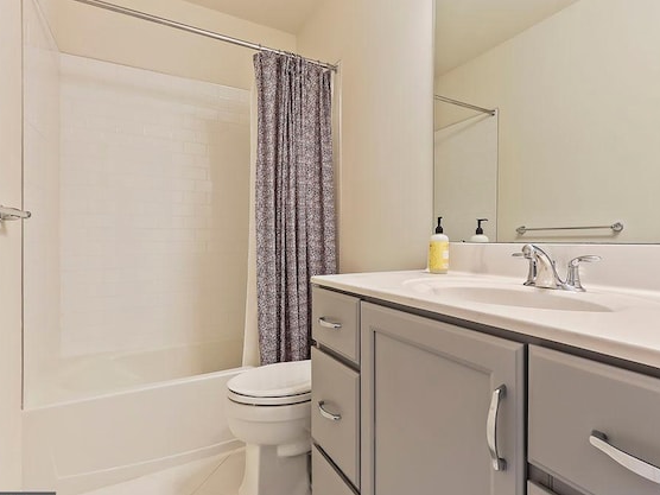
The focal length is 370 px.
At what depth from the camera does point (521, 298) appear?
0.97m

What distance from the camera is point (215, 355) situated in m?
2.47

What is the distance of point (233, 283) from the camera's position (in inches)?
101

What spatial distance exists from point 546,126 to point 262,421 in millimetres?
1349

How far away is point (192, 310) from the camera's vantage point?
2439 millimetres

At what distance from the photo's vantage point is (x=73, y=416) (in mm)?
1554

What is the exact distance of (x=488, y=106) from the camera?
1300 millimetres

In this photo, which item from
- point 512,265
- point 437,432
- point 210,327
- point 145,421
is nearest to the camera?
point 437,432

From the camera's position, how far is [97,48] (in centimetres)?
213

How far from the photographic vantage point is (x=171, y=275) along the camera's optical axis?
238 cm

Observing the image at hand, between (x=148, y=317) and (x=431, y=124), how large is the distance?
77.2 inches

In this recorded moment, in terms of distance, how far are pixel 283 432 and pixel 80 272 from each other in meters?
1.55

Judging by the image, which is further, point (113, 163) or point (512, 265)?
point (113, 163)

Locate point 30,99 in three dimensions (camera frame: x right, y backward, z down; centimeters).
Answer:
(-124, -156, -62)

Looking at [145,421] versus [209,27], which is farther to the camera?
[209,27]

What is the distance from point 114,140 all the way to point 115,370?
133cm

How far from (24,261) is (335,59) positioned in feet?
5.84

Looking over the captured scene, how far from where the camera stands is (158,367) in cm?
230

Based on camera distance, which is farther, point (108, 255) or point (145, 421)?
point (108, 255)

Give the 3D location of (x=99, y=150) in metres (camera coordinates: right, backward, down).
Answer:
(-1.33, -2.17, -0.56)

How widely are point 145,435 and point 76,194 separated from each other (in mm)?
1353

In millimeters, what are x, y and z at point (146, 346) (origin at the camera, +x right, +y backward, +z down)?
(-1102, -2294, 591)

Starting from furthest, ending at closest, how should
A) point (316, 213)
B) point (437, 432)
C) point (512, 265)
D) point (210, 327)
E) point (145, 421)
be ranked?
point (210, 327), point (316, 213), point (145, 421), point (512, 265), point (437, 432)
